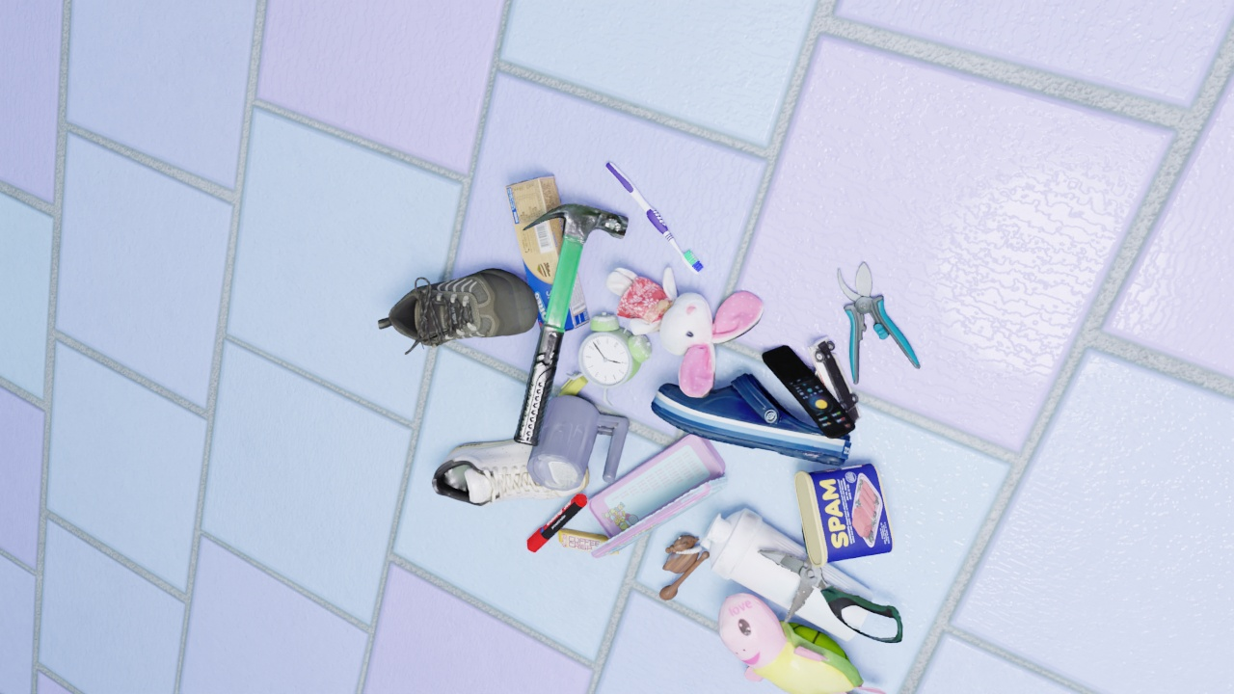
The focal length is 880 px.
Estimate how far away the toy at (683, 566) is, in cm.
122.8
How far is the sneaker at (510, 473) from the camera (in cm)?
127.2
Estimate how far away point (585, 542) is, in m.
1.282
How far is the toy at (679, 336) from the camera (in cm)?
112.1
